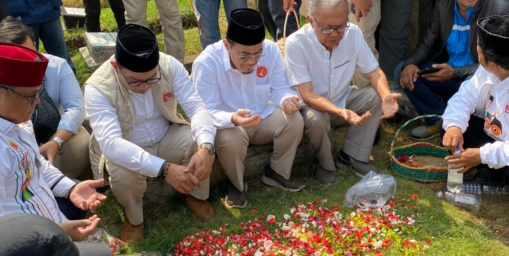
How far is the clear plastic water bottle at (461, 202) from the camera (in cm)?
394.7
